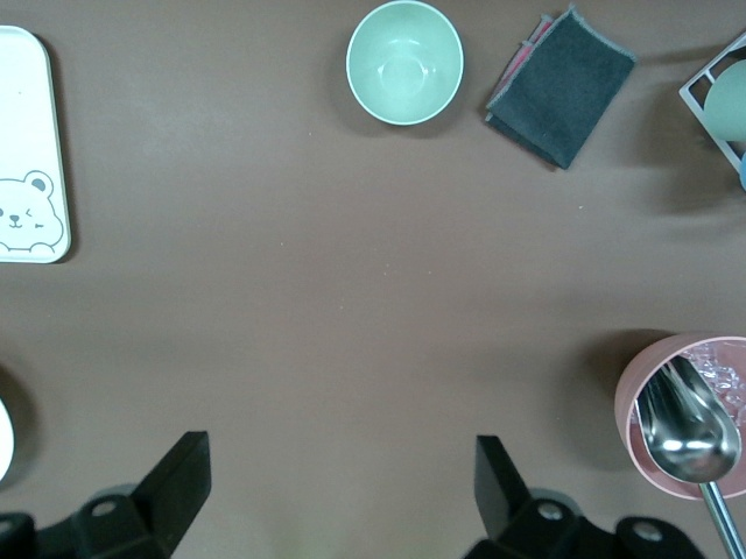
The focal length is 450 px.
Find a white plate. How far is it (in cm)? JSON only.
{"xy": [35, 221], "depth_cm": 54.8}
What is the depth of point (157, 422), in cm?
59.9
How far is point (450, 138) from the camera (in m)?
0.519
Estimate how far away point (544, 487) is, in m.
0.604
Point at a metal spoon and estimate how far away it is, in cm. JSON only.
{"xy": [690, 433], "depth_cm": 51.5}
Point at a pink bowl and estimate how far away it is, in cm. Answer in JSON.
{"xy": [664, 349], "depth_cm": 49.4}
